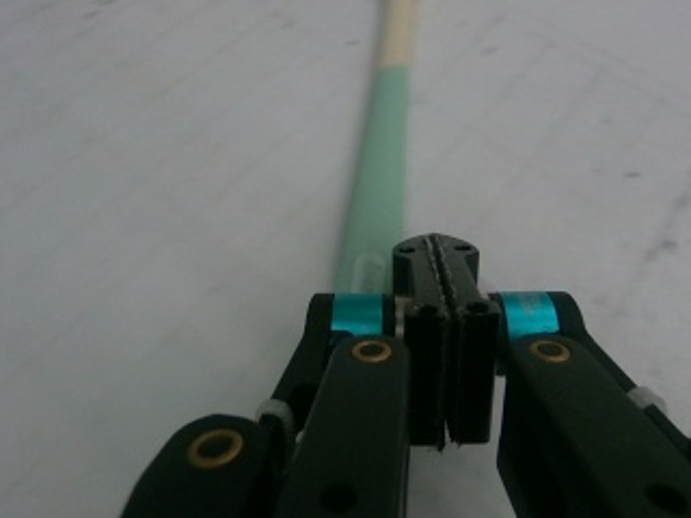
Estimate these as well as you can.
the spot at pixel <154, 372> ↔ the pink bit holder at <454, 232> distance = Not in the image
the spot at pixel <18, 193>–the spot at pixel <374, 80> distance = 4.1 inches
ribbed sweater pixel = No ribbed sweater visible
